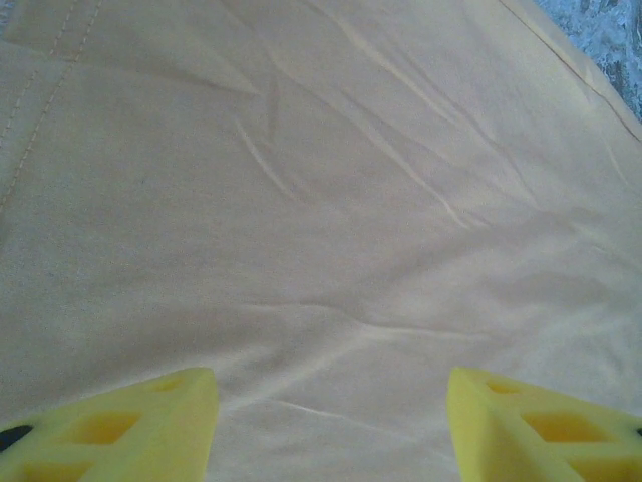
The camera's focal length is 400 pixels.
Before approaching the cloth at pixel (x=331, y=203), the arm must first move 0.0 centimetres to the right and 1.6 centimetres up.
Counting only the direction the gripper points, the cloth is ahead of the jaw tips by 8.5 centimetres.
